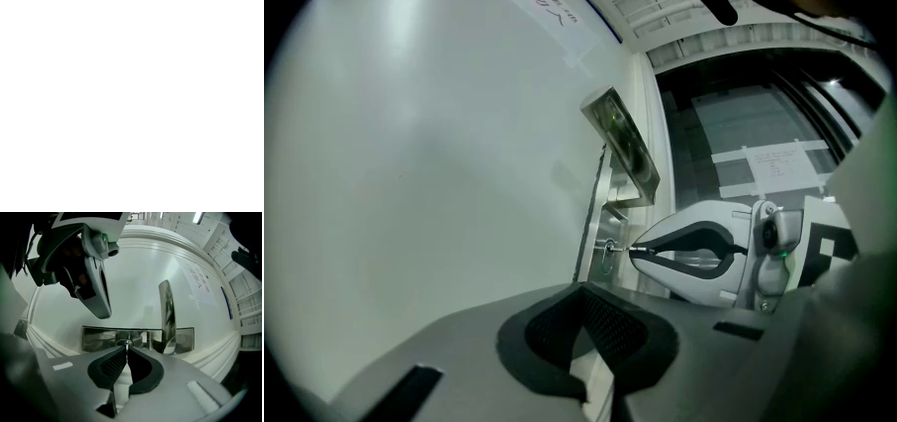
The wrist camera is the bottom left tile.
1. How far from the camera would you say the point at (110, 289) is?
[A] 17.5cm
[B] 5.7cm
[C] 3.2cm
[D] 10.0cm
A
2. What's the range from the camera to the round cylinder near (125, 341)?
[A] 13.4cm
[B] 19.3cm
A
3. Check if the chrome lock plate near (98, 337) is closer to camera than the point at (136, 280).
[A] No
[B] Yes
B
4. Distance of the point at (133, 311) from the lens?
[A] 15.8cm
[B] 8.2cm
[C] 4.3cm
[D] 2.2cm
A
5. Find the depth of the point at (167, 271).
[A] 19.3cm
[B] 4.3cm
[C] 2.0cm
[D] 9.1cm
A
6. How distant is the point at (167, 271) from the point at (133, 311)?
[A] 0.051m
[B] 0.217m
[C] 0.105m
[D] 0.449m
B
